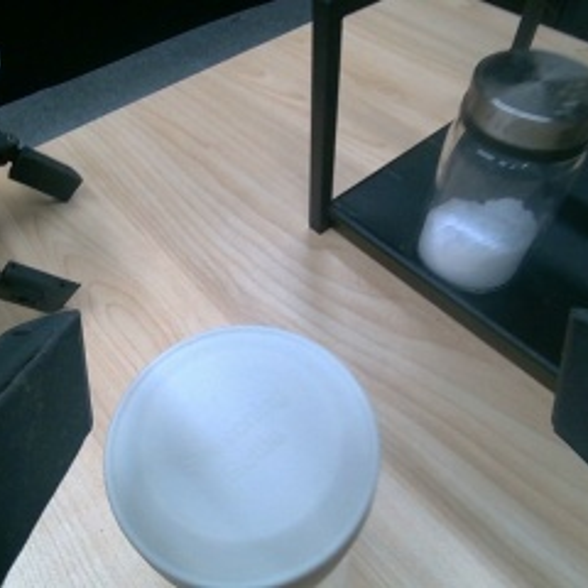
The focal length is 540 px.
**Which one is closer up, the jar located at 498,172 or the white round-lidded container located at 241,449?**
the white round-lidded container

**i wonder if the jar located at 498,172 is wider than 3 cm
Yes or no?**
yes

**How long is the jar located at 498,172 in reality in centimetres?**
11.0 cm

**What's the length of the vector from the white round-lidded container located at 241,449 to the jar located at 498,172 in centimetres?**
17.3 cm

